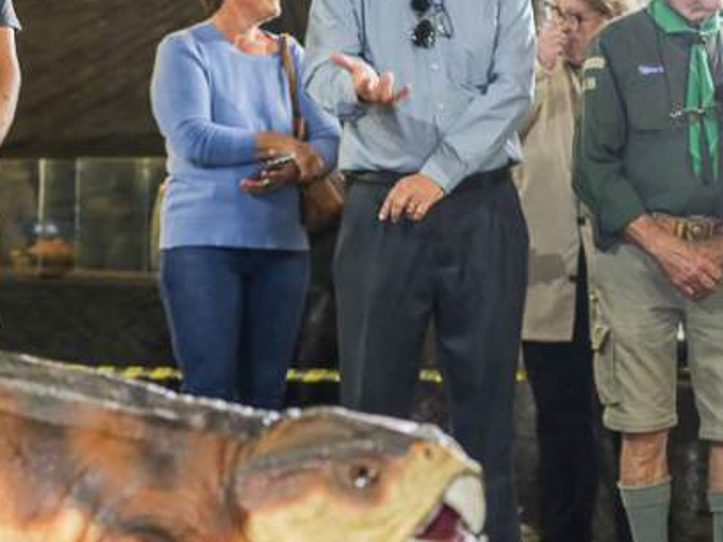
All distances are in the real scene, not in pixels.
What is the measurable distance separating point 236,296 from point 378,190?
1.75ft

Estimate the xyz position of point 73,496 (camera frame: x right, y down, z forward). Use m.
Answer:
(-0.23, 0.18, 1.34)

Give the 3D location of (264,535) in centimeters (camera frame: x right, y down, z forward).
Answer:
(-8, 21, 130)

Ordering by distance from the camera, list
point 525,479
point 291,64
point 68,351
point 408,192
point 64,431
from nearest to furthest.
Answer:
point 64,431, point 408,192, point 291,64, point 525,479, point 68,351

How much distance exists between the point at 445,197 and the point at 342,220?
274mm

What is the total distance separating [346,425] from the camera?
1322 millimetres

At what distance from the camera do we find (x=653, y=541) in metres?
4.13

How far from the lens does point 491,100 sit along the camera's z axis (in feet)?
12.6

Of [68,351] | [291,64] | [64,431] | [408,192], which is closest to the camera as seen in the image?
[64,431]

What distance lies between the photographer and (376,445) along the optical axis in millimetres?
1287

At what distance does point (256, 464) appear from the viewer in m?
1.33

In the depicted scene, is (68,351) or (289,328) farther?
(68,351)

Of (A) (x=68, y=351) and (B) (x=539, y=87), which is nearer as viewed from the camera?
(B) (x=539, y=87)

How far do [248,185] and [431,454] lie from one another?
2.90 metres

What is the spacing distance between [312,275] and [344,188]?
4.72 feet

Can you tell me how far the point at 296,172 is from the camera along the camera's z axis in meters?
4.19

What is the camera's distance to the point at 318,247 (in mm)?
5813

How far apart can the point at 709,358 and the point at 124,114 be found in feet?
9.82

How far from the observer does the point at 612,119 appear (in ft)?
13.4

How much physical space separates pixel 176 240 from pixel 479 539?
9.66ft

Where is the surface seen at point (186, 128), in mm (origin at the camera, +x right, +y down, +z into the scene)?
(-441, -360, 4224)

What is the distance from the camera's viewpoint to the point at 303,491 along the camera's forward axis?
4.25 feet

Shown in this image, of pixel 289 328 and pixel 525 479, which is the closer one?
pixel 289 328
